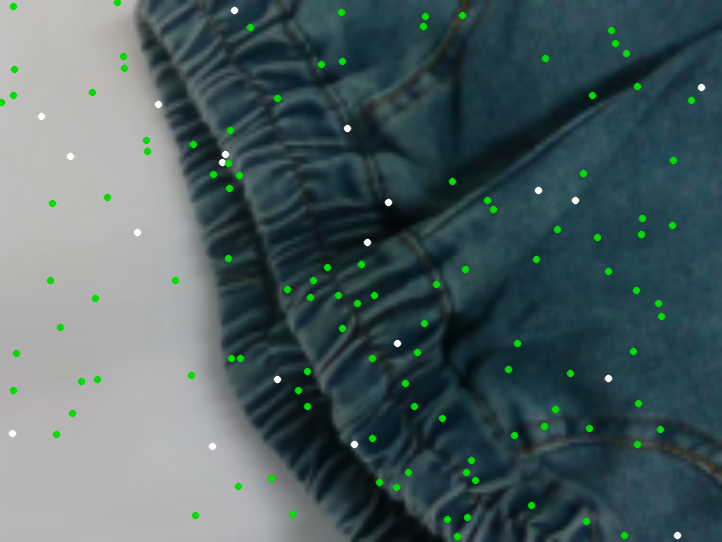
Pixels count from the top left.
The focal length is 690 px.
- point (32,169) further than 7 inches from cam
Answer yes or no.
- yes
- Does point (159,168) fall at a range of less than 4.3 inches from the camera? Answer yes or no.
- no
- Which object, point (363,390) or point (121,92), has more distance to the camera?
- Point (121,92) sits farther back.
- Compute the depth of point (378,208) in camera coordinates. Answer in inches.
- Depth: 8.6 inches.
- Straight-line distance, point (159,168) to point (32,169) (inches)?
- 1.7 inches or so.
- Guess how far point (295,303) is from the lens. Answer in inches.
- Approximately 8.3 inches.
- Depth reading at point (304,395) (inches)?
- About 8.6 inches.
